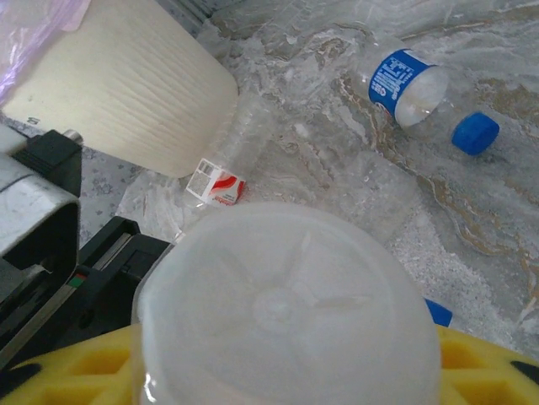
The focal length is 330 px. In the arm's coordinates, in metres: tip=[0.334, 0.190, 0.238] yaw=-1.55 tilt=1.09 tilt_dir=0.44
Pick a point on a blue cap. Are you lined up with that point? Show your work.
Blue cap: pixel (476, 132)
Where the gripper would land, going straight down: (274, 327)
Error right in the image ≈ 0.065 m
Error up in the image ≈ 0.151 m
Image right, in the arm's axes = (cos(yaw), sin(yaw)) = (cos(-1.55), sin(-1.55)) = (0.021, -1.000)
Image up, in the arm's axes = (-sin(yaw), cos(yaw)) = (1.000, 0.021)
Move = error right × image right + error up × image up = 0.065 × (0.021, -1.000) + 0.151 × (1.000, 0.021) = (0.152, -0.062) m
New position = tip + move = (0.334, 0.190) + (0.152, -0.062) = (0.486, 0.128) m
Length of the move = √(0.152² + (-0.062)²) = 0.164 m
Lined up (within 0.02 m)? 0.164 ≥ 0.02, so no
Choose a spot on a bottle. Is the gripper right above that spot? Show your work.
Bottle: pixel (424, 94)
Where the gripper would land, going straight down: (274, 327)
Error right in the image ≈ 0.041 m
Error up in the image ≈ 0.198 m
Image right, in the arm's axes = (cos(yaw), sin(yaw)) = (cos(-1.55), sin(-1.55)) = (0.021, -1.000)
Image up, in the arm's axes = (-sin(yaw), cos(yaw)) = (1.000, 0.021)
Move = error right × image right + error up × image up = 0.041 × (0.021, -1.000) + 0.198 × (1.000, 0.021) = (0.199, -0.037) m
New position = tip + move = (0.334, 0.190) + (0.199, -0.037) = (0.533, 0.153) m
Length of the move = √(0.199² + (-0.037)²) = 0.202 m
Lined up (within 0.02 m)? 0.202 ≥ 0.02, so no
